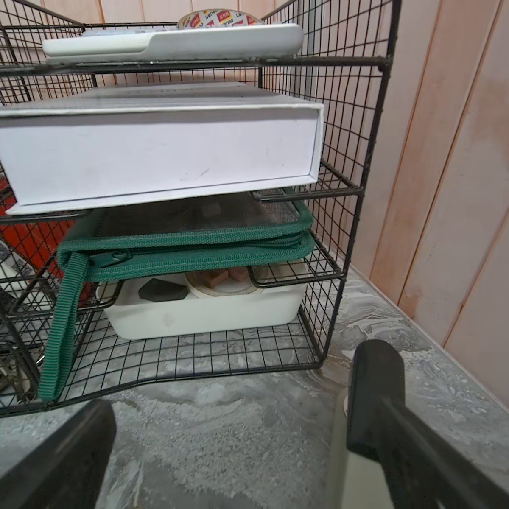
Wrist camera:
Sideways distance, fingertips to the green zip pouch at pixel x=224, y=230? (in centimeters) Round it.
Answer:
Left 2 cm.
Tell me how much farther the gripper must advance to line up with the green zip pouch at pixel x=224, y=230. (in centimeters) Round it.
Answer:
12 cm.
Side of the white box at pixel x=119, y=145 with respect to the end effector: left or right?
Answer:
Left.
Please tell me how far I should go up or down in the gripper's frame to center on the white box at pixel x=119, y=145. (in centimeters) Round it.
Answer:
Up 7 cm.
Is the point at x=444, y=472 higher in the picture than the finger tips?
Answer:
No.
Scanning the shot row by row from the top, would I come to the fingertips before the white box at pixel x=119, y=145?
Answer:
No.
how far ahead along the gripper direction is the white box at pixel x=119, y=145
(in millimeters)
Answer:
89 mm.
